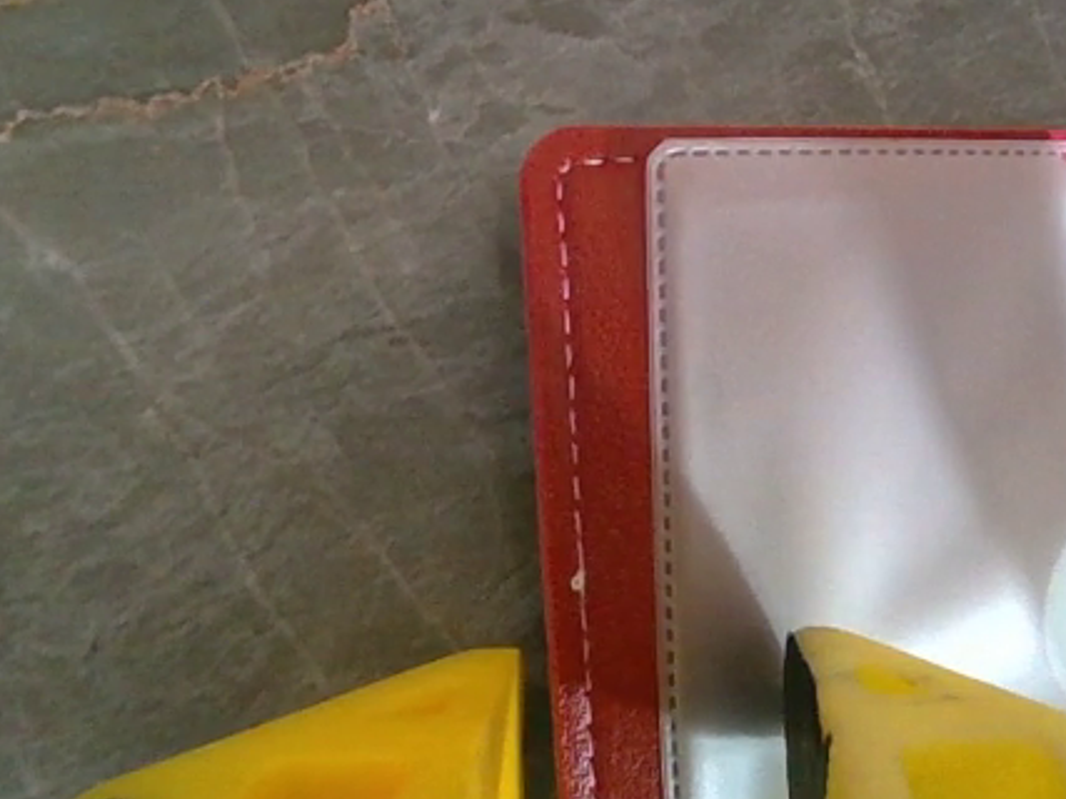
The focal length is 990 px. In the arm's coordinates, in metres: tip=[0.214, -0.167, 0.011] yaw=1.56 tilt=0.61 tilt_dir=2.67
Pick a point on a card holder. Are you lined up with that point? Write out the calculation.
Card holder: at (870, 470)
Spot straight below the gripper: (669, 685)
Gap right in the image ≈ 0.020 m
Gap up in the image ≈ 0.020 m
Image right, in the arm's axes = (cos(yaw), sin(yaw)) = (cos(1.56), sin(1.56)) = (0.011, 1.000)
Image up, in the arm's axes = (-sin(yaw), cos(yaw)) = (-1.000, 0.011)
Move = gap right × image right + gap up × image up = 0.020 × (0.011, 1.000) + 0.020 × (-1.000, 0.011) = (-0.020, 0.020) m
New position = tip + move = (0.214, -0.167) + (-0.020, 0.020) = (0.194, -0.147) m
Distance to move = √((-0.020)² + 0.020²) = 0.028 m
Lined up (within 0.02 m)? 0.028 ≥ 0.02, so no
